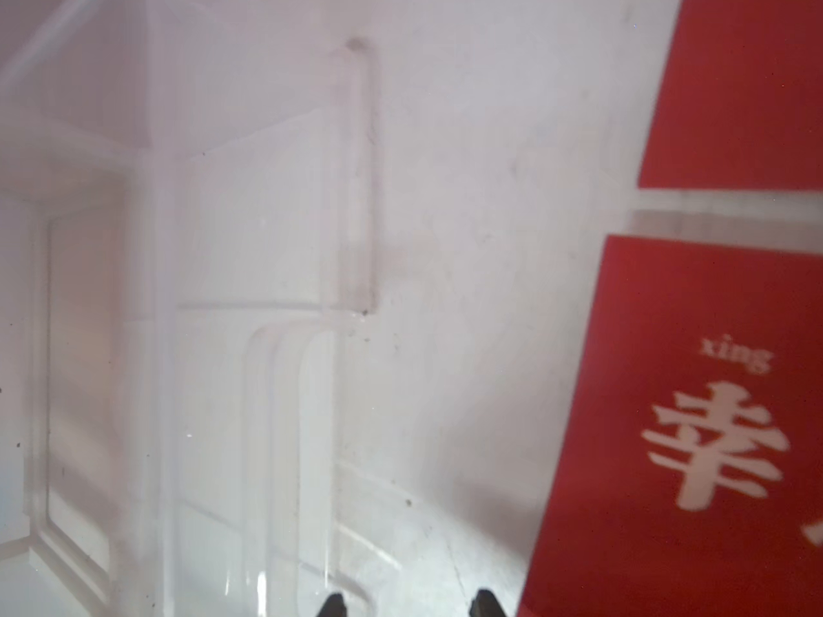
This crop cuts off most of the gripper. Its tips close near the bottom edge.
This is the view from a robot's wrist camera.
1. How far must I translate sideways so my jaws align with the red postcard located at column 789, row 588? Roughly is fine. Tell me briefly.
3 inches to the right or so.
